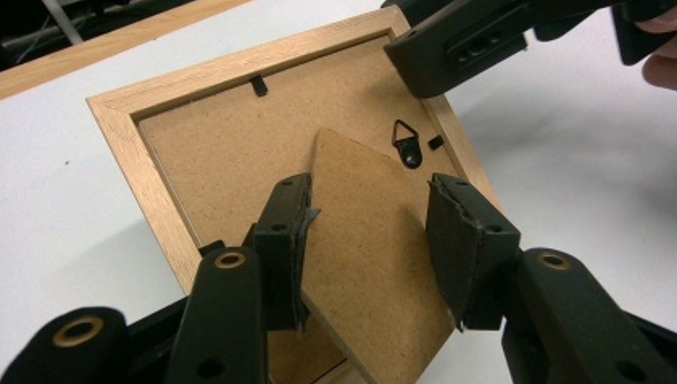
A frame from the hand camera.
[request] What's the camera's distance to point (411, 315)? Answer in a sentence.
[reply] The distance between the lens and point (411, 315) is 85 millimeters.
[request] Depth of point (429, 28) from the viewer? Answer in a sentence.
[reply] The distance from the camera to point (429, 28) is 112 millimeters.
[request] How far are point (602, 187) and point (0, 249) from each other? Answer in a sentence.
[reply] distance from point (602, 187) to point (0, 249) is roughly 331 millimeters
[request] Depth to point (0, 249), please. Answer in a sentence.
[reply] Seen from the camera, point (0, 249) lies at a depth of 188 millimeters.
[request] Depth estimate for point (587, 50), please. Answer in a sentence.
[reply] The distance from the camera to point (587, 50) is 277 millimeters.
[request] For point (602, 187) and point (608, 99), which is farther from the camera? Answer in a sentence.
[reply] As for point (602, 187) and point (608, 99), the farther away is point (608, 99).
